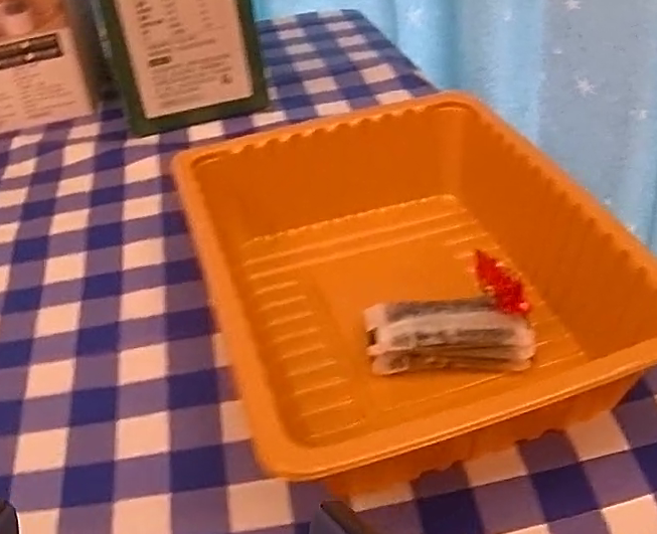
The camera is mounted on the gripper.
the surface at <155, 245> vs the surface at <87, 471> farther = surface at <155, 245>
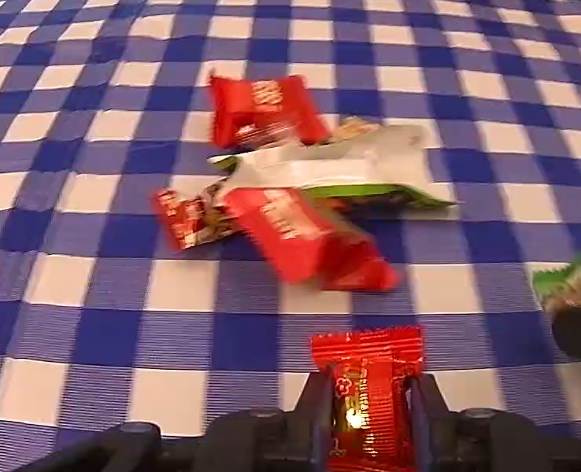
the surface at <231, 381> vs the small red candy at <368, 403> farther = surface at <231, 381>
